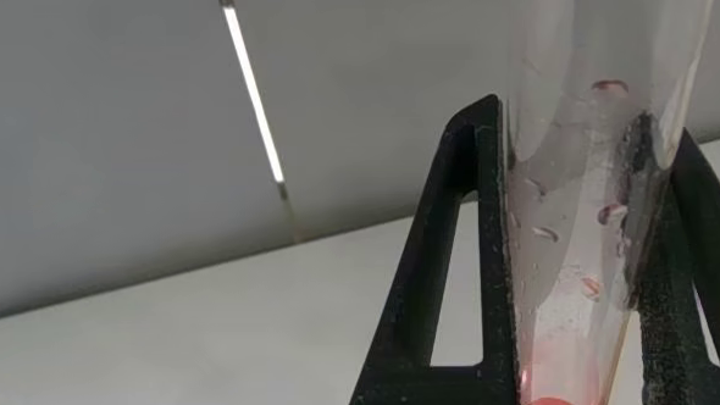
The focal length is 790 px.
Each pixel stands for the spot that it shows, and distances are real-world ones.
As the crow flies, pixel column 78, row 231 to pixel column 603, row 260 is 0.335 m.
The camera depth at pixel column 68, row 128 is 0.349 m.
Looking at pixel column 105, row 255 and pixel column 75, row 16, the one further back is pixel column 105, row 255.
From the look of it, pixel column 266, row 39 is 0.332 m from the camera.
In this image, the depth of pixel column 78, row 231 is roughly 0.399 m.
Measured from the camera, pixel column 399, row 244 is 0.423 m away.
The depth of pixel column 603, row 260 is 0.106 m.
